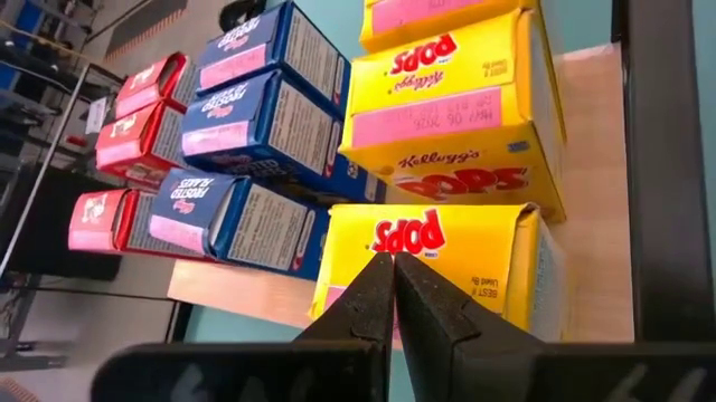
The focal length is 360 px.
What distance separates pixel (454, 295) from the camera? Around 0.076 m.
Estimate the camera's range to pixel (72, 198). Around 2.129 m.
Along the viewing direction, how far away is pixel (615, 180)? Around 0.193 m.
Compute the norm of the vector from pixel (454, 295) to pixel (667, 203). Around 0.045 m.
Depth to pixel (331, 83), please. Around 0.219 m.
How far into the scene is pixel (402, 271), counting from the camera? Around 0.091 m.
